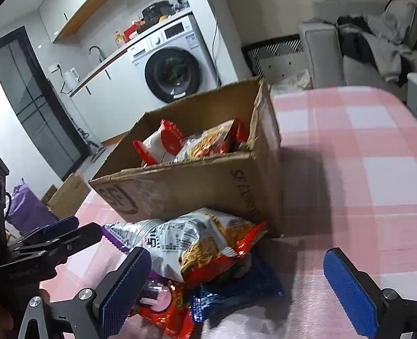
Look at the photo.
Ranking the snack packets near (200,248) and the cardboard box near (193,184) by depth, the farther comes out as the cardboard box.
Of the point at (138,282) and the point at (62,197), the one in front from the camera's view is the point at (138,282).
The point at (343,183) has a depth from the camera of 0.228 m.
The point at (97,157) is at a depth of 2.689 m.
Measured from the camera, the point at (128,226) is 0.219 m away.
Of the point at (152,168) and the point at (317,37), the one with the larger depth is the point at (317,37).
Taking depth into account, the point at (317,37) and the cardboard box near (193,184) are 1.391 m apart.
